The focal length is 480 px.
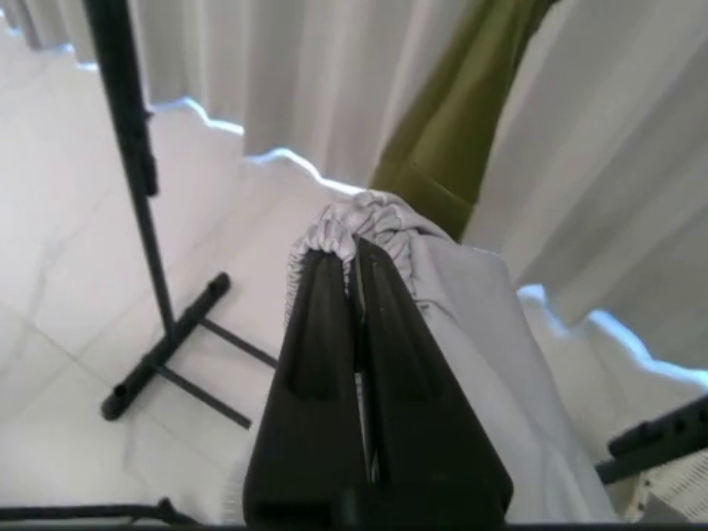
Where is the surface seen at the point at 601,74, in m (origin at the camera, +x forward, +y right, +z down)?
(0.894, 0.441, -0.343)

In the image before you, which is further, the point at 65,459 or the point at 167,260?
the point at 167,260

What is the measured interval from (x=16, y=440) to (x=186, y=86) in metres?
1.108

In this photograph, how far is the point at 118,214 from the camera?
1.196 m

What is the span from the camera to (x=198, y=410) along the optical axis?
3.095 ft

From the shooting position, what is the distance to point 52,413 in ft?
2.864

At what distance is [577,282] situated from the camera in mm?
1194

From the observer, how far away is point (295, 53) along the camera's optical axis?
46.69 inches

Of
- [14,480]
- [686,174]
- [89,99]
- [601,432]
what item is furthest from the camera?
[89,99]

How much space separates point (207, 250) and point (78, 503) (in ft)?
2.038

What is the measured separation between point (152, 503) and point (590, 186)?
1.049 metres

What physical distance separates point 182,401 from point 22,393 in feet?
1.039

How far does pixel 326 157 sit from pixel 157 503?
3.140 ft

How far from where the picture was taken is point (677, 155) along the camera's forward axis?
0.915m

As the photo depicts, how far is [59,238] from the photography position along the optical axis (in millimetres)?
1113

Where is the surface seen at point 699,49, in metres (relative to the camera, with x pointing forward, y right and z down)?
(0.800, 0.544, -0.342)

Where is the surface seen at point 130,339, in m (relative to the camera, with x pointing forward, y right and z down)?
(1.001, -0.493, 0.164)

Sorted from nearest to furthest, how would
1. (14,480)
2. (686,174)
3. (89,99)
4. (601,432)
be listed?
(14,480) → (686,174) → (601,432) → (89,99)

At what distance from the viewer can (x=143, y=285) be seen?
1.088 meters

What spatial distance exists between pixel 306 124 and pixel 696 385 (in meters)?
1.194

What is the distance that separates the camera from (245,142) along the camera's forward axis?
1376mm

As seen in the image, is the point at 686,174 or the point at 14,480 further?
the point at 686,174

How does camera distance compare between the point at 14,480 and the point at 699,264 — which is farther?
the point at 699,264
